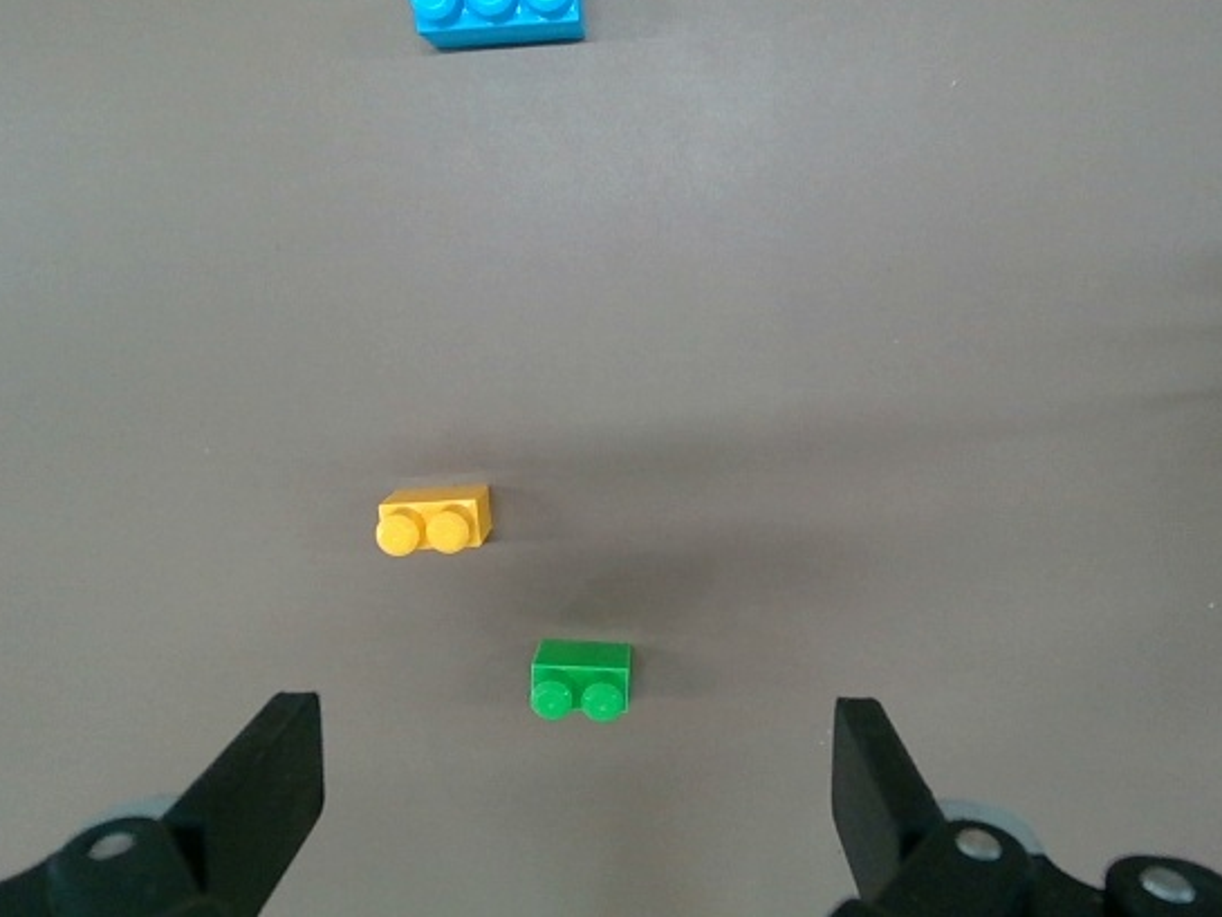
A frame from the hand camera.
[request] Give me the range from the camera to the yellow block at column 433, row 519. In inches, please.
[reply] I'd say 20.7 inches.
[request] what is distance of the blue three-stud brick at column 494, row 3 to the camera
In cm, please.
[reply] Depth: 48.3 centimeters.
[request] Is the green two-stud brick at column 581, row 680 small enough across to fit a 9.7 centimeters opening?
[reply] yes
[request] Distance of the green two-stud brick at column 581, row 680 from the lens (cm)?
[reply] Depth: 55.1 centimeters.
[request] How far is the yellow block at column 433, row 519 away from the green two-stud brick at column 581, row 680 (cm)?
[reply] I get 14.0 centimeters.
